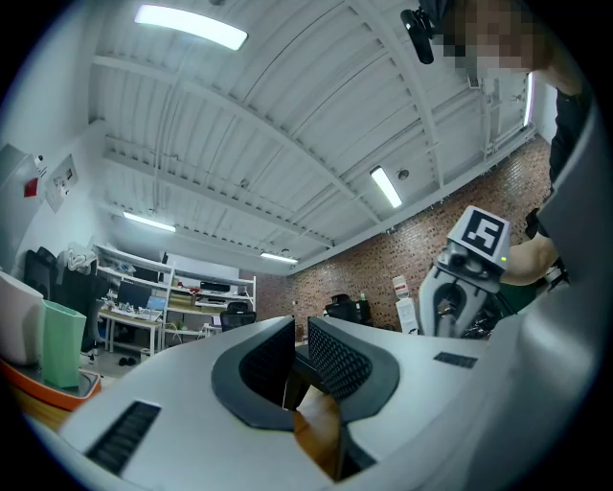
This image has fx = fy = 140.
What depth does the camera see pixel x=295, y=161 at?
Pixel x=295, y=161 sits about 207cm away.
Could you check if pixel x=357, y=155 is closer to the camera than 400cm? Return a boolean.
true
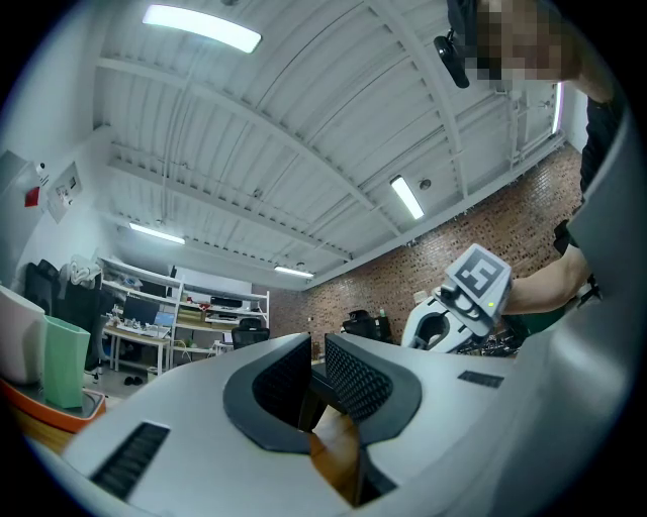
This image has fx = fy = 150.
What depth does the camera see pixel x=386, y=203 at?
Pixel x=386, y=203 sits about 279cm away.
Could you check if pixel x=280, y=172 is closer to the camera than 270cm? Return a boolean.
true
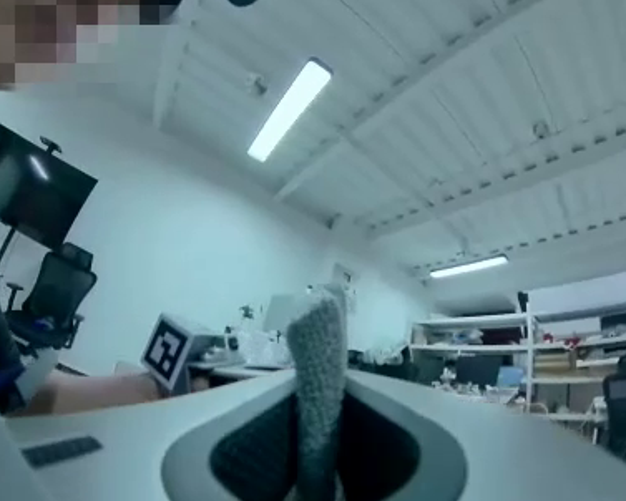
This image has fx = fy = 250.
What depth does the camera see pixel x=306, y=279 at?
Pixel x=306, y=279 sits about 323cm away.
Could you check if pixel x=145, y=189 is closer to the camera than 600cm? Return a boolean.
true
